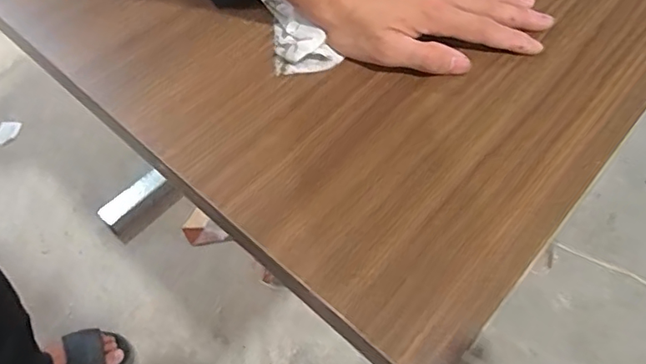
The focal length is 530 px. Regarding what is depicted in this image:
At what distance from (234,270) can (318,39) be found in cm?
91.3

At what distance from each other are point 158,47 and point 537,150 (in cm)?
30.4

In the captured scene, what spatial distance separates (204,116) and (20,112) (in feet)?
4.542

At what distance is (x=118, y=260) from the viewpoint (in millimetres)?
1267

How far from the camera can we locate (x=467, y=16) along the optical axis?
15.96 inches

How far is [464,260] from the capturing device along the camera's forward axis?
0.331m

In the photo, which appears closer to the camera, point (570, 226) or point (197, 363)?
point (197, 363)

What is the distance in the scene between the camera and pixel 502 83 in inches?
16.01

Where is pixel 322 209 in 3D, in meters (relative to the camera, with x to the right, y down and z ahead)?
(0.000, 0.018, 0.355)

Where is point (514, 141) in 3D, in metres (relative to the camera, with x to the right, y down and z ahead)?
(0.136, -0.029, 0.376)

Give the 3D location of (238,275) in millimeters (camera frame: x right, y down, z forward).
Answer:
(-194, 216, 1234)

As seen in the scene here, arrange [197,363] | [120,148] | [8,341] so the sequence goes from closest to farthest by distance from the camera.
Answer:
1. [8,341]
2. [197,363]
3. [120,148]

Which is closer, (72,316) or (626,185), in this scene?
(72,316)

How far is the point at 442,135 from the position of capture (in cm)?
37.8

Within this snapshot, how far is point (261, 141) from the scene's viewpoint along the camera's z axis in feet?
1.262

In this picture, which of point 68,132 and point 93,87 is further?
point 68,132

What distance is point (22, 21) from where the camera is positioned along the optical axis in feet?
1.485

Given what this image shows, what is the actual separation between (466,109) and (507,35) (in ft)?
0.242

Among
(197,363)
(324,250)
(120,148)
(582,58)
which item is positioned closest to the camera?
(324,250)

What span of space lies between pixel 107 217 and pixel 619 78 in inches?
44.97

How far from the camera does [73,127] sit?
1.496 meters

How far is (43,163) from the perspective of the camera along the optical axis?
1426 millimetres

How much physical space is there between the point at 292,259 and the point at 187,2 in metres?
0.254
